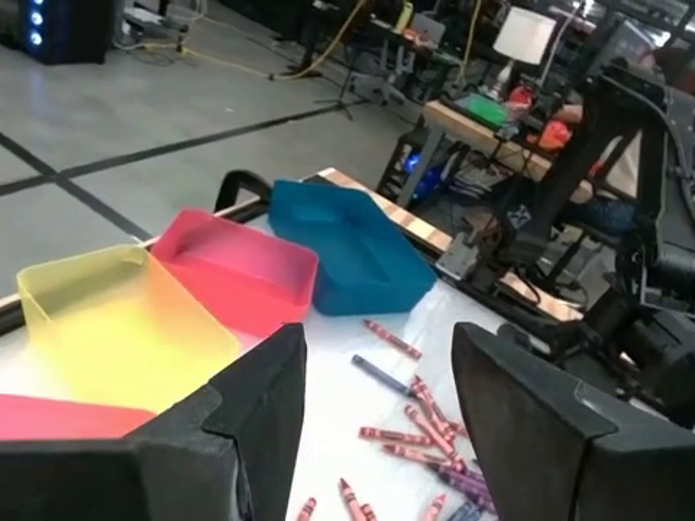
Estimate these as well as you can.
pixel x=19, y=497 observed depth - 0.1 ft.
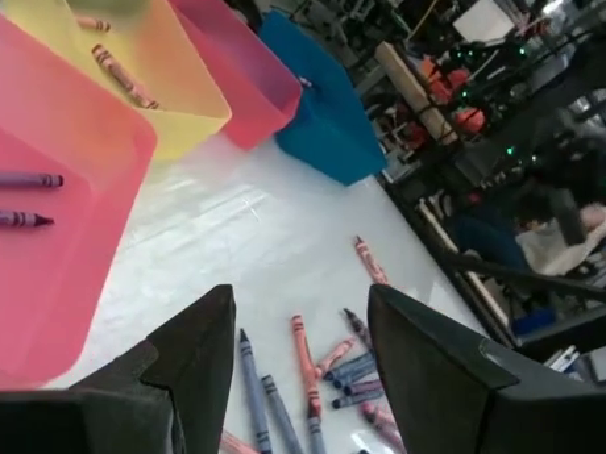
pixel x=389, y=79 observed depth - 9.1 ft.
